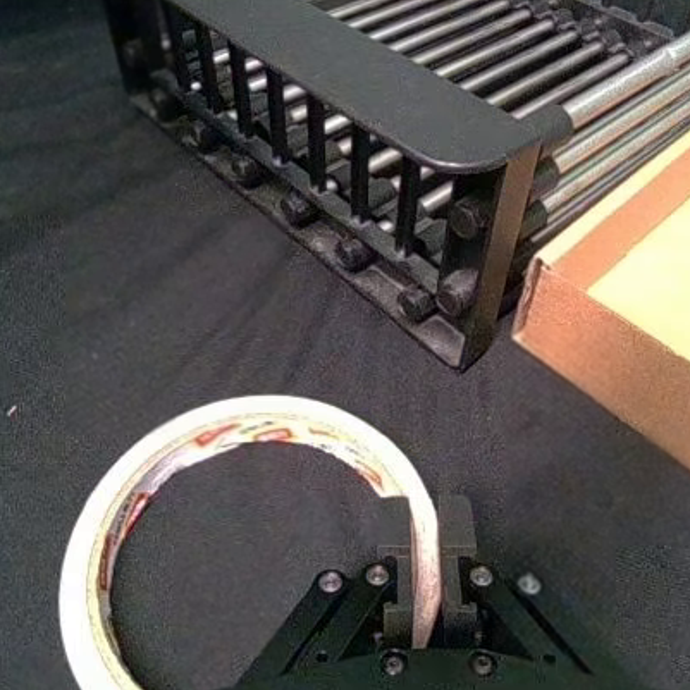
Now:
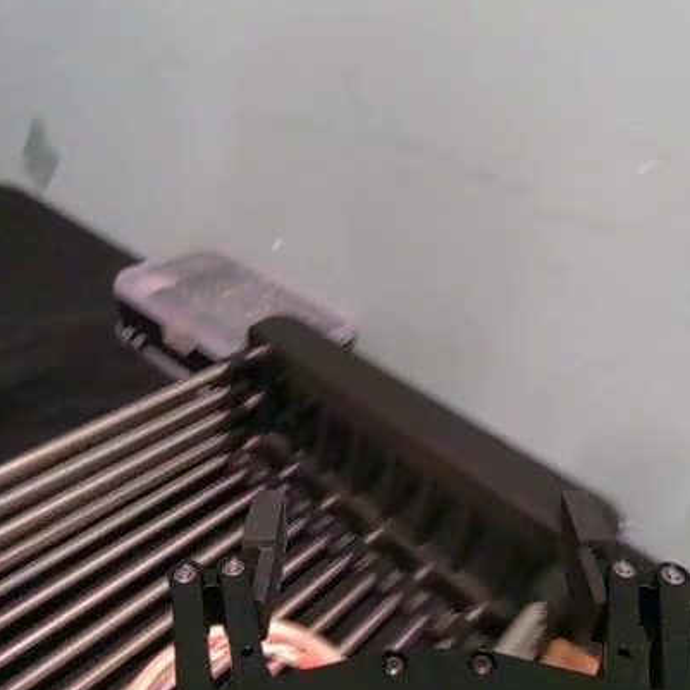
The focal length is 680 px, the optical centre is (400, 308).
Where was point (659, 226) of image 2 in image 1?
out of view
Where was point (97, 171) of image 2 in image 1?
out of view
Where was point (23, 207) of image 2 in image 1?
out of view
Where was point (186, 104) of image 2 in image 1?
out of view
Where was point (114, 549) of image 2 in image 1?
[369, 17]
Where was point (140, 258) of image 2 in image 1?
out of view
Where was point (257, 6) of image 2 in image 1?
out of view
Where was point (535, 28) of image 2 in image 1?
out of view
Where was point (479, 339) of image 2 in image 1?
out of view
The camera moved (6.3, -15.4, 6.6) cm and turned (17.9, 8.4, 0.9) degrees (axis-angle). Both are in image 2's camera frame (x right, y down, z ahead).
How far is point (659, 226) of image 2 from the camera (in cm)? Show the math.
Match in image 1: out of view, so can't triangulate
Estimated depth ≈ 32.0 cm
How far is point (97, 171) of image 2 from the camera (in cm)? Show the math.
Match in image 1: out of view, so can't triangulate
Estimated depth ≈ 63.1 cm
